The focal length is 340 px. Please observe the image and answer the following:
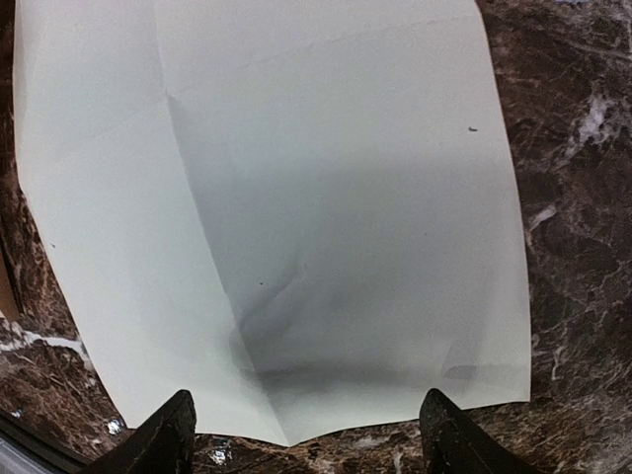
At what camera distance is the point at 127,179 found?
109mm

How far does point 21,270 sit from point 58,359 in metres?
0.05

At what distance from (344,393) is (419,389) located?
27 mm

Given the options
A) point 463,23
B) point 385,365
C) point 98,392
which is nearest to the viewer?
point 463,23

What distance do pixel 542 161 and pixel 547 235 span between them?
0.02 meters

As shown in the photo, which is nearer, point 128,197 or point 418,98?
point 418,98

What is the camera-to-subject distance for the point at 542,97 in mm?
80

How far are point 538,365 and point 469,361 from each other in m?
0.03

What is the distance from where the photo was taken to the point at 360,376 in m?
0.11

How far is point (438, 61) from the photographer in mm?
84

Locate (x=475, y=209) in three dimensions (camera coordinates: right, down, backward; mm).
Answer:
(50, -8, -91)

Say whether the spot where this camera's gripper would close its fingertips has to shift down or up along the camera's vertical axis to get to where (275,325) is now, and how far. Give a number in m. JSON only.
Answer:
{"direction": "up", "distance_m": 0.023}

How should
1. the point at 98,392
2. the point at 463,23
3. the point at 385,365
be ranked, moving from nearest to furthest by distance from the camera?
the point at 463,23 → the point at 385,365 → the point at 98,392

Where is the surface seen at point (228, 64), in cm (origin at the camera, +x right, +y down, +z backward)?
(-2.4, -5.4, -9.4)

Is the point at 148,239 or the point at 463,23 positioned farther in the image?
the point at 148,239

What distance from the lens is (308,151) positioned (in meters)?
0.10

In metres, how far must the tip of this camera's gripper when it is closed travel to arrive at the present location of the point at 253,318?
0.04

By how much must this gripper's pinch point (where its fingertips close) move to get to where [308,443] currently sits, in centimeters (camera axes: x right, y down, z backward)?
(0.0, 3.2, -2.7)

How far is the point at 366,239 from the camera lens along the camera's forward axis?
0.10 meters

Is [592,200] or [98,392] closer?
[592,200]

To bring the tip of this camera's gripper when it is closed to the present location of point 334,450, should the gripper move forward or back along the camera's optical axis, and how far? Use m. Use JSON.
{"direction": "forward", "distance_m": 0.026}

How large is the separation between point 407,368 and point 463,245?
0.05m

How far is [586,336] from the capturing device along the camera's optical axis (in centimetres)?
9.2

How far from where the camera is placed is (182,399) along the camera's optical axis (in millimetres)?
85

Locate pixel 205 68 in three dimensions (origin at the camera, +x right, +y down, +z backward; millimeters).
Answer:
(-32, -54, -96)

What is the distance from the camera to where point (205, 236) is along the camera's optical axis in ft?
0.35

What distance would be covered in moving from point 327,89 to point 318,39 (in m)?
0.02
